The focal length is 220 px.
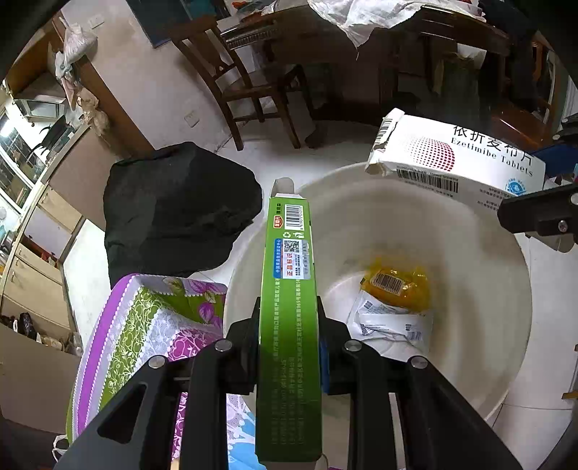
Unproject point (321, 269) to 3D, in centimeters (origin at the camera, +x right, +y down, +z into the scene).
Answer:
(4.3, 3.1, 28.5)

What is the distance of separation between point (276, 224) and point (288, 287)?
0.130 ft

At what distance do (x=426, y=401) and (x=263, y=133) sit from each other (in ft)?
4.92

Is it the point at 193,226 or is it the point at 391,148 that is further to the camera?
the point at 193,226

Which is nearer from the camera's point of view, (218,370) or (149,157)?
(218,370)

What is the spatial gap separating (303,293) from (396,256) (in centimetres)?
23.5

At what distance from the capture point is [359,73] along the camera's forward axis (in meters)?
0.71

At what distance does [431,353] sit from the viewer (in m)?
0.24

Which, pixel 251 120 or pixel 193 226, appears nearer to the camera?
pixel 193 226

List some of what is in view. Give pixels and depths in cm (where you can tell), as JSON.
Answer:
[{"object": "crumpled white packet", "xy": [390, 322], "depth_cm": 27.2}, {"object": "yellow wrapper", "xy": [397, 286], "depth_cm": 27.7}, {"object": "long green box", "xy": [289, 307], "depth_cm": 9.1}, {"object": "flowered box", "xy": [145, 325], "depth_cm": 23.2}, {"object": "black bag", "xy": [177, 213], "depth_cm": 81.1}, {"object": "white basin", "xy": [488, 289]}]

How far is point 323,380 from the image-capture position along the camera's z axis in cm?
7.0

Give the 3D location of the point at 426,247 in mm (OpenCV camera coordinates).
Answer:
(170, 2, 234)

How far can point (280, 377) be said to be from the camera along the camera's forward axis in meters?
0.07

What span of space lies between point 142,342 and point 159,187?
0.80 m

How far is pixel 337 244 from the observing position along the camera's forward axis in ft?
0.88

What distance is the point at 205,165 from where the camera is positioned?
3.051ft

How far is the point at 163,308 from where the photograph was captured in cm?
24.6

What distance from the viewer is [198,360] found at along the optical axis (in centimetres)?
6.6
